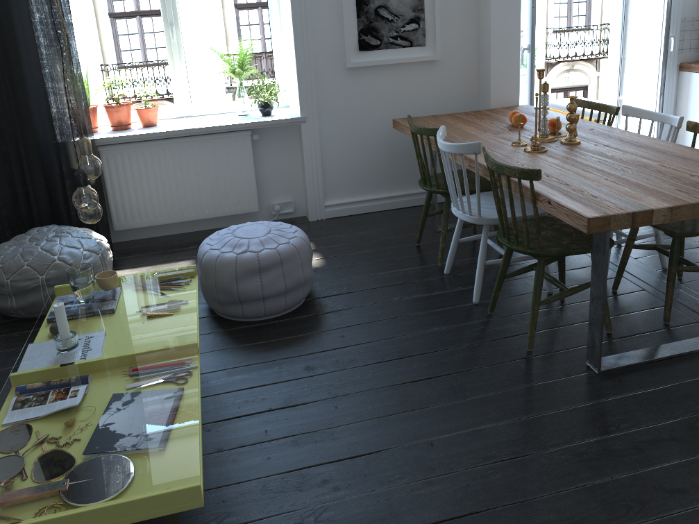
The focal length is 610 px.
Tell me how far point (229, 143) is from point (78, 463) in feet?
26.0

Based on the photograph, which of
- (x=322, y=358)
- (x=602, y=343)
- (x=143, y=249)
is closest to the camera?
(x=602, y=343)

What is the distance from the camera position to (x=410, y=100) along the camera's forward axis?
4.31 metres

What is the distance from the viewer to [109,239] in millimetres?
4027

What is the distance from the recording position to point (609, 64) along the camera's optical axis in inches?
207

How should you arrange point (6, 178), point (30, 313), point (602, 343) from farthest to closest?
point (6, 178) → point (30, 313) → point (602, 343)

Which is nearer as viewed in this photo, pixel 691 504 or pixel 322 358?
pixel 691 504

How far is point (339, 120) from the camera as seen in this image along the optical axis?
424cm

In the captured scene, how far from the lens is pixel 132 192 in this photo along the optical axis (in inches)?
161

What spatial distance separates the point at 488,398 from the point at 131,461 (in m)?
8.94

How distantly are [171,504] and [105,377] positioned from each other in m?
9.68

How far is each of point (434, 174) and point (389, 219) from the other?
98 cm

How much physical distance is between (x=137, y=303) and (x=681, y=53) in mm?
8952

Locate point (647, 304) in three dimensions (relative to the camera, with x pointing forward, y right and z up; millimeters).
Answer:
(3018, 1450, -202)

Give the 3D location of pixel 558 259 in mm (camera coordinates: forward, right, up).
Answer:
(2981, 1011, 13)

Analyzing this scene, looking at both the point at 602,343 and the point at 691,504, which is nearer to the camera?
the point at 691,504

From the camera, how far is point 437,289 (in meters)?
3.31

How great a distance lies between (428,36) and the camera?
4.16 metres

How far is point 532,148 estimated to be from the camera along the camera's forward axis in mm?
3057

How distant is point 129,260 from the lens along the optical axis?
13.0 ft

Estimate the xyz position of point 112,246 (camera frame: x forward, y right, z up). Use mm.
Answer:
(4067, -1575, 108)

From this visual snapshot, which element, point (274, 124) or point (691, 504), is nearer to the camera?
point (691, 504)

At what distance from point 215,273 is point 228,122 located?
1.50m
